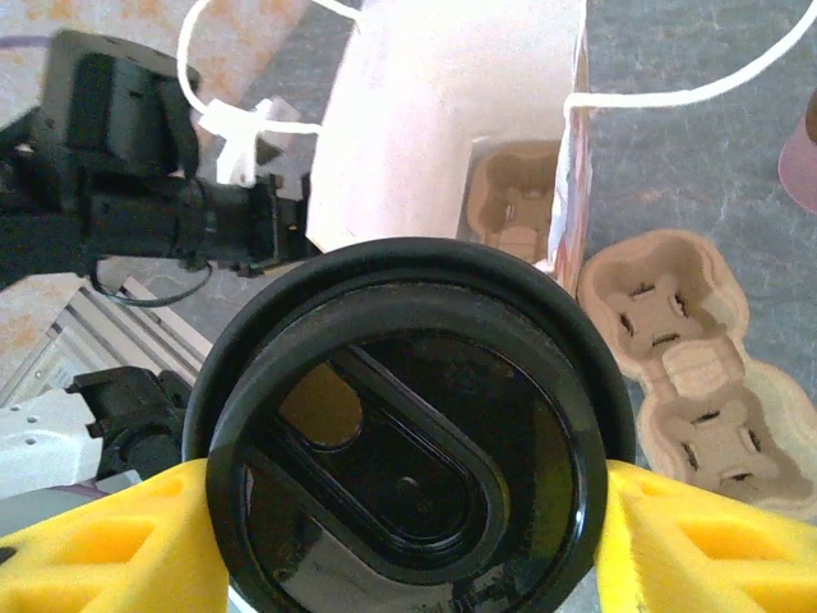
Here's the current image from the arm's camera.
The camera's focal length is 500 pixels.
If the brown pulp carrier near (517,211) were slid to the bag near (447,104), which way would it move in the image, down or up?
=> Up.
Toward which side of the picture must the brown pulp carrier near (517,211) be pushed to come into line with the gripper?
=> Left.
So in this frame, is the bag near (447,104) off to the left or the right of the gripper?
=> Right.
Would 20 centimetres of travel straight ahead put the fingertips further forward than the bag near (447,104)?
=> No.
